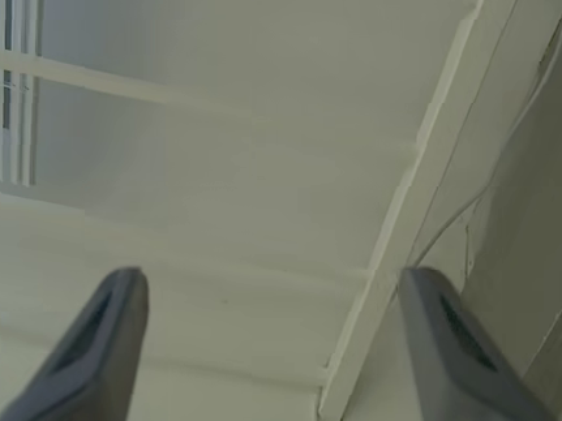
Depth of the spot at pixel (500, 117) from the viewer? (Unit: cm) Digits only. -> 98.3
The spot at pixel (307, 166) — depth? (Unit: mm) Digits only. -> 1085
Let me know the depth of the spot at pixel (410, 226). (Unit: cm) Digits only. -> 84.0
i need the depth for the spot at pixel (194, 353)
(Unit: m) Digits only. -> 0.966
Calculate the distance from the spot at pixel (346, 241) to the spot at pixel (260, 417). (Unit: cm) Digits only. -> 32.1
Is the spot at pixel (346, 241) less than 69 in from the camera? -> yes
